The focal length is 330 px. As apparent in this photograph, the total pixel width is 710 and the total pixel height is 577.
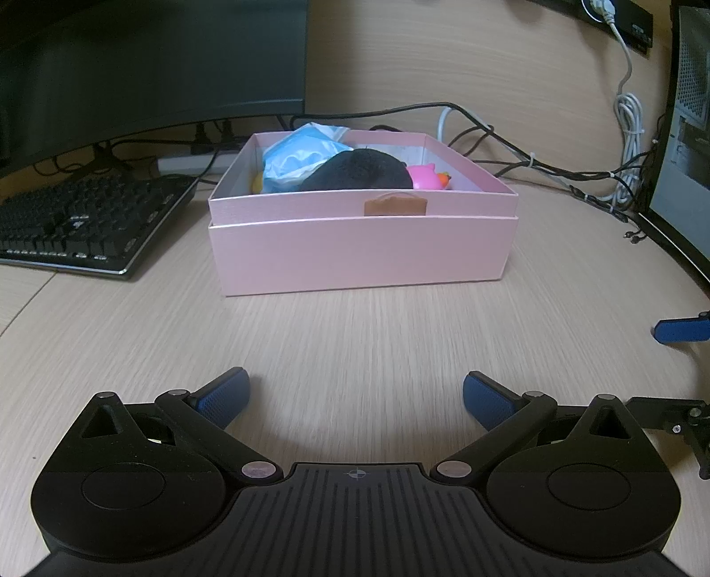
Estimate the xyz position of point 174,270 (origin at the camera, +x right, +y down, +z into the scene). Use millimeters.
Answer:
(-140, -19, 228)

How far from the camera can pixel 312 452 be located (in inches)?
5.06

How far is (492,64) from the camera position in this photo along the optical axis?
35.2 cm

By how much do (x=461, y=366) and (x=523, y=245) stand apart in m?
0.17

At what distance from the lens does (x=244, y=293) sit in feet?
0.68

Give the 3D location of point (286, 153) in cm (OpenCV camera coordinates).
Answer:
(-5.4, -11.0, 23.9)

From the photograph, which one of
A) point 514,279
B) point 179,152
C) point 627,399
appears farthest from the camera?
point 179,152

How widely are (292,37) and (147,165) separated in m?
0.30

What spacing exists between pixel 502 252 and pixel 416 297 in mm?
70

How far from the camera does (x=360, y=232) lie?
0.19 metres

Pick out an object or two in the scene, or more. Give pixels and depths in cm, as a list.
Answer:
- pink toy [422,175]: 26.8 cm
- dark monitor [147,67]: 25.8 cm
- black keyboard [80,222]: 23.1 cm
- pink box [362,253]: 20.0 cm
- blue plastic pack [297,160]: 23.6 cm

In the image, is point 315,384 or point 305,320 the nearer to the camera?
point 315,384

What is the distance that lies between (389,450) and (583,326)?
168 mm

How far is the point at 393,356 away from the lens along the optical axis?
0.570 feet

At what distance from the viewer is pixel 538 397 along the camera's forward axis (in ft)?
0.29

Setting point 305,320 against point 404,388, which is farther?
point 305,320

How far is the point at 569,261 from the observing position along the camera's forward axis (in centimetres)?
26.8

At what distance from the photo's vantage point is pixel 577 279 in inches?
9.63
